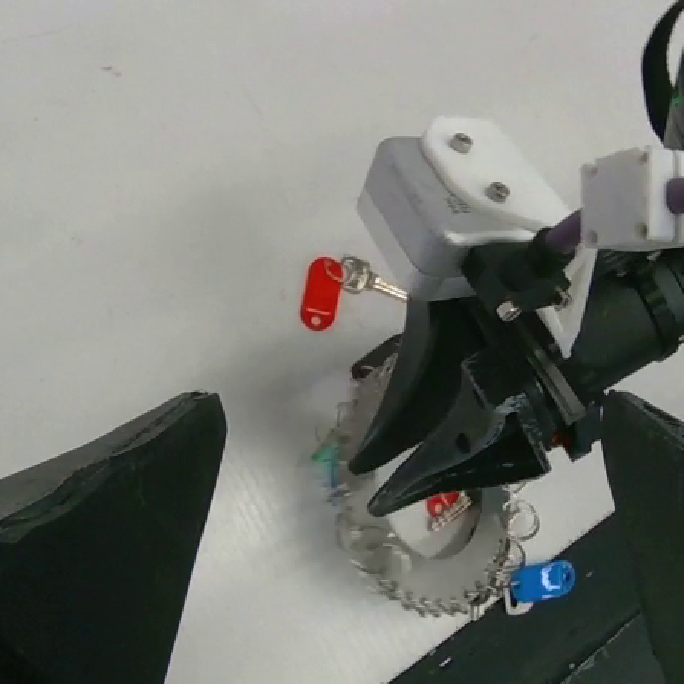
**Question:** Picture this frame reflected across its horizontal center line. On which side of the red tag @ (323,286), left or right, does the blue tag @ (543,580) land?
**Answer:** Right

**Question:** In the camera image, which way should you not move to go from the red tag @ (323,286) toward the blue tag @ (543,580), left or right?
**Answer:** Left

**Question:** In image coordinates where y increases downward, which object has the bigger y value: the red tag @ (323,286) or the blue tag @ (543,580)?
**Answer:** The blue tag

